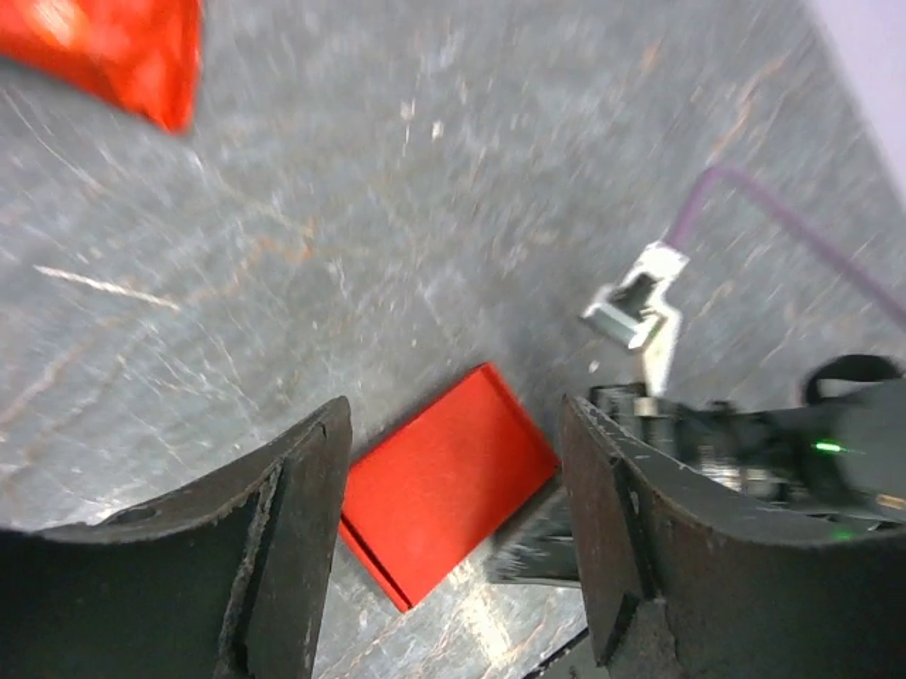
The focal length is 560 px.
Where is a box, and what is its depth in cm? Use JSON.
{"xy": [446, 483], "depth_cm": 33.4}
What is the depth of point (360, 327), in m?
0.34
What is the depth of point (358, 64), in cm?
37.8
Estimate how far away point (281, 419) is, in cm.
31.7
